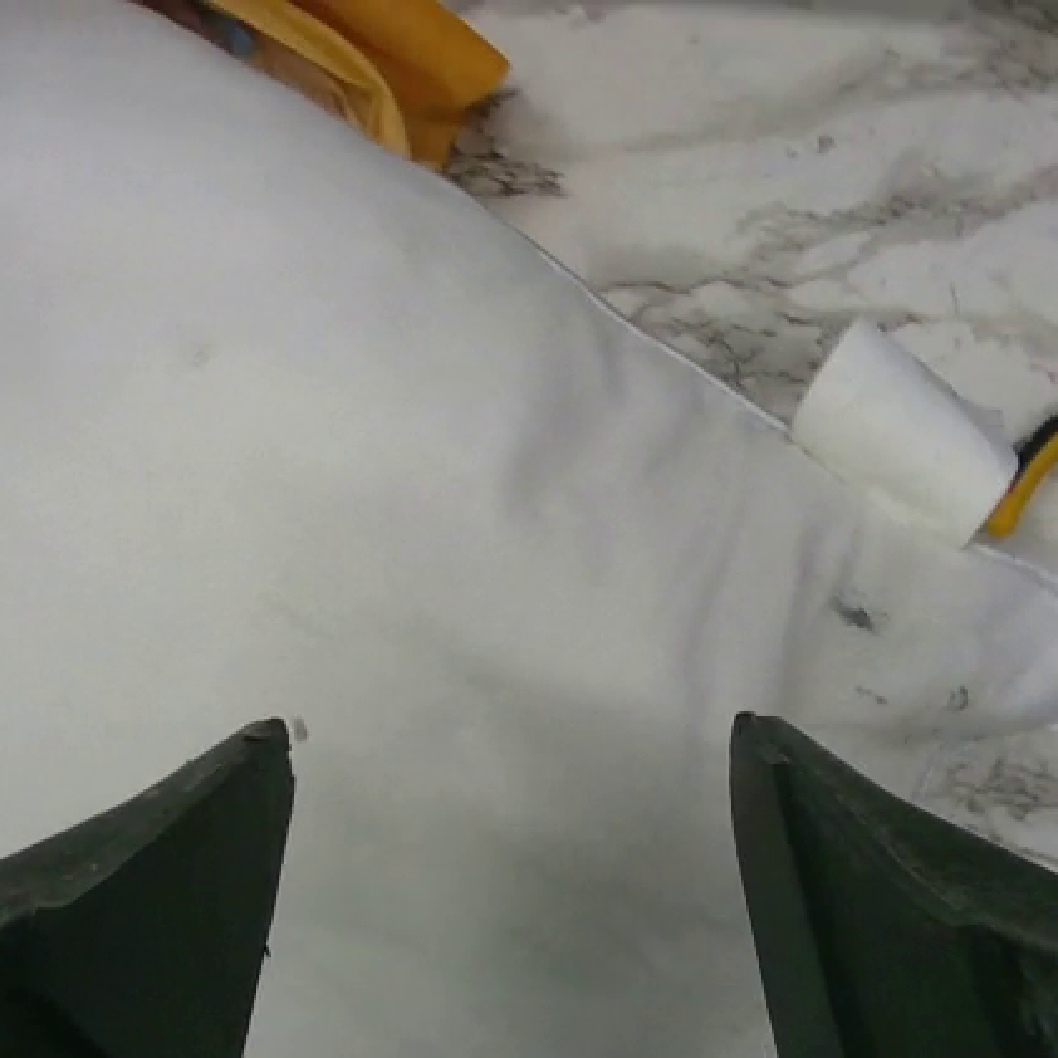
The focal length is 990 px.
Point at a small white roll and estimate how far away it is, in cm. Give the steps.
Pixel: (898, 436)
Edge pixels: (817, 372), (998, 499)
Size in the image = sqrt((998 - 817)^2 + (499 - 372)^2) = 221 px
Physical size: about 4.7 cm
Distance = focal length * physical size / size in the image = 990 * 4.7 / 221 = 21.1 cm
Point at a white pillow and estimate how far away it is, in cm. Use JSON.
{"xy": [247, 453], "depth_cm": 20.3}
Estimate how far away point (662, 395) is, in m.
0.22
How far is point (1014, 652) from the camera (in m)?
0.19
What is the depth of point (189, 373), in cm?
20.8
